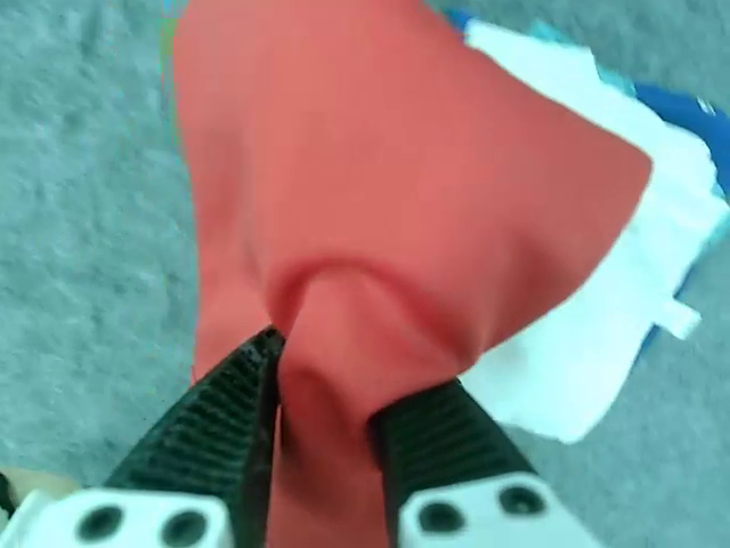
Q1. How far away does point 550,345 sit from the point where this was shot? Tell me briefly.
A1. Point 550,345 is at a depth of 25.0 cm.

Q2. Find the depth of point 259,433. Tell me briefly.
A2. The scene depth at point 259,433 is 9.8 cm.

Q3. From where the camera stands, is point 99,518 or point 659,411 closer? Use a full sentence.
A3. Comparing point 99,518 and point 659,411, the smaller distance from the camera belongs to point 99,518.

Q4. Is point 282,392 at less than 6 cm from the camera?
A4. No.

